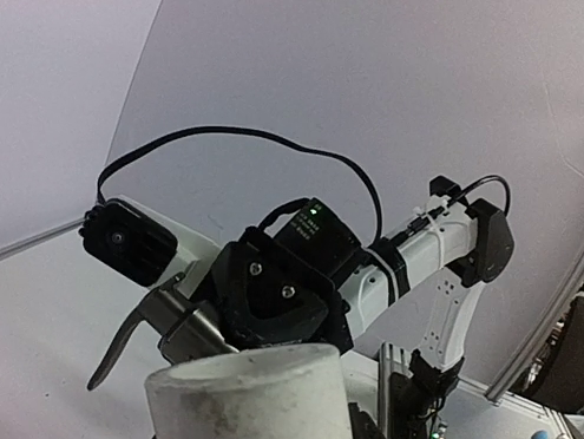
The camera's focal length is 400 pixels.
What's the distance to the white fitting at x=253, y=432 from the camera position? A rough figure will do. 54 millimeters
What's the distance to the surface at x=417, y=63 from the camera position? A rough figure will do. 696 millimeters
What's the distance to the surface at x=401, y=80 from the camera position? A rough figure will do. 710 millimeters
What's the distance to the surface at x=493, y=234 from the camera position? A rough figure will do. 414 millimeters
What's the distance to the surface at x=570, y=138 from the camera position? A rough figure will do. 663 millimeters
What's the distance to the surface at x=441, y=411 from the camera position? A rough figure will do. 698 millimeters
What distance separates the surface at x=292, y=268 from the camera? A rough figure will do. 240 millimeters
